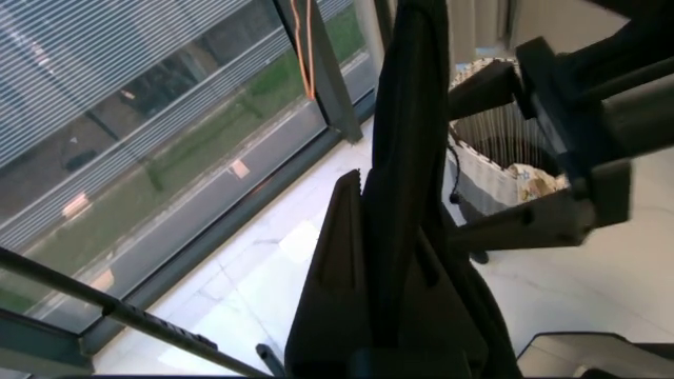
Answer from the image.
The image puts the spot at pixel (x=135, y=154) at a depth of 120.6 cm.
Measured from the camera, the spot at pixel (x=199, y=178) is 141.2 cm away.
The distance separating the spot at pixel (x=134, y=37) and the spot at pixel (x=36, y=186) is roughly 55.7 cm.
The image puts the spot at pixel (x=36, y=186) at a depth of 106.2 cm.
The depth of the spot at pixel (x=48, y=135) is 102.3 cm.
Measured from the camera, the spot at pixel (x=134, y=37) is 105.3 cm away.
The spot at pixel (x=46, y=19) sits 91.0 cm from the camera.
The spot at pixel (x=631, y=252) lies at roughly 104.1 cm from the camera.
